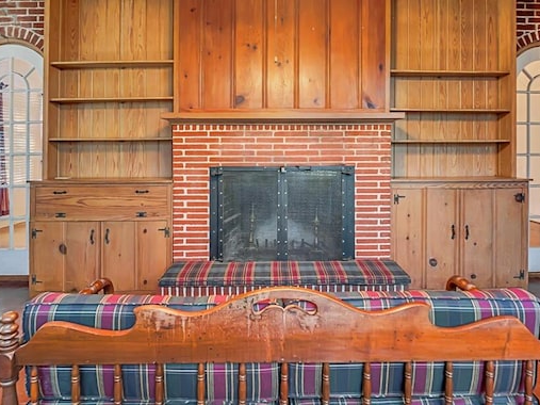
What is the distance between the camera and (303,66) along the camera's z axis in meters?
4.29

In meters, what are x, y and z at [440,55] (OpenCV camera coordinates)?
(1.68, -1.45, 4.74)

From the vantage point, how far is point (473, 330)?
1271mm

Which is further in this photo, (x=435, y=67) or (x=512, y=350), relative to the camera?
(x=435, y=67)

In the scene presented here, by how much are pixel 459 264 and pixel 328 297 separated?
344 centimetres

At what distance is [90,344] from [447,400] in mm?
975

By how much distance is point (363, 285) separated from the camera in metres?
3.50

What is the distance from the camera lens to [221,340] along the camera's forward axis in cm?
126

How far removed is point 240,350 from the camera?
126cm

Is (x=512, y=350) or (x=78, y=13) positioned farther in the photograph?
(x=78, y=13)

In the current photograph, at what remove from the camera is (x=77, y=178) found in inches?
180

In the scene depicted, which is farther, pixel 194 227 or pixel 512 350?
pixel 194 227

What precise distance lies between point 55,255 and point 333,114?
106 inches

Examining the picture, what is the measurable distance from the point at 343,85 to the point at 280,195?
1.13 metres

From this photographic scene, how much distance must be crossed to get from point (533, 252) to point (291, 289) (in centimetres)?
475

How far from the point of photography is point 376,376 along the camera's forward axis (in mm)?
1319

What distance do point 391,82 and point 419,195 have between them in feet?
3.96

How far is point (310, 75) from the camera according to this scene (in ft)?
14.1

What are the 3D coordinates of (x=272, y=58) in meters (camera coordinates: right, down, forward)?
(0.02, -1.28, 4.28)

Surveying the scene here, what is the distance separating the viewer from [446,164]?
481cm

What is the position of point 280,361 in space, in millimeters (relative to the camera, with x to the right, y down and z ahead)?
(28, 423, 1279)
